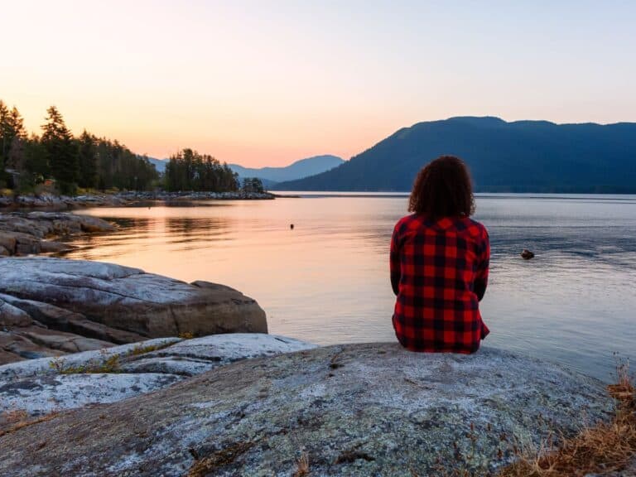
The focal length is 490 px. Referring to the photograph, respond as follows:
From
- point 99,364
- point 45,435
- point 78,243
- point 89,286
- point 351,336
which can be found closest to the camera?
point 45,435

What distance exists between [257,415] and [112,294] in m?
10.9

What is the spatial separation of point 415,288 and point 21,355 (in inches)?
367

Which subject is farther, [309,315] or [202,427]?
[309,315]

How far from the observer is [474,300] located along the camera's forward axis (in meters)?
5.01

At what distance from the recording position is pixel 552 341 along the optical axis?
1683 centimetres

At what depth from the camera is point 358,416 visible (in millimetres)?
3841

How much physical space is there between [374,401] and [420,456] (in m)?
0.70

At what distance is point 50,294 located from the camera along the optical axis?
43.3 feet

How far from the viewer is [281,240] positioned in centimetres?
4996

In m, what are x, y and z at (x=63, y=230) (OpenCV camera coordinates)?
(-26.80, -0.82, 52.12)

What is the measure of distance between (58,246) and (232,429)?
39782 mm

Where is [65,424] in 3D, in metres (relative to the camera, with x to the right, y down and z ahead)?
(-2.45, 1.80, 4.80)

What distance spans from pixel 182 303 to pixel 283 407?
34.6 ft

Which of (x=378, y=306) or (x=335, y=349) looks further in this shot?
(x=378, y=306)

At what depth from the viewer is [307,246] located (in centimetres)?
4520

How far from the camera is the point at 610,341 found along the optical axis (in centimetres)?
1657

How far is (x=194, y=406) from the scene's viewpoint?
4.52 meters

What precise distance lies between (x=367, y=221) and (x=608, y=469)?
7665 centimetres

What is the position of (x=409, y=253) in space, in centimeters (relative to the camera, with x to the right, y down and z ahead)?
(92, 16, 495)

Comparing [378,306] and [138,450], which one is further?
[378,306]

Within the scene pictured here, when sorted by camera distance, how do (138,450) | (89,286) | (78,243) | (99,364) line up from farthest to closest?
1. (78,243)
2. (89,286)
3. (99,364)
4. (138,450)

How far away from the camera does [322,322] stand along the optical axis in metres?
19.7
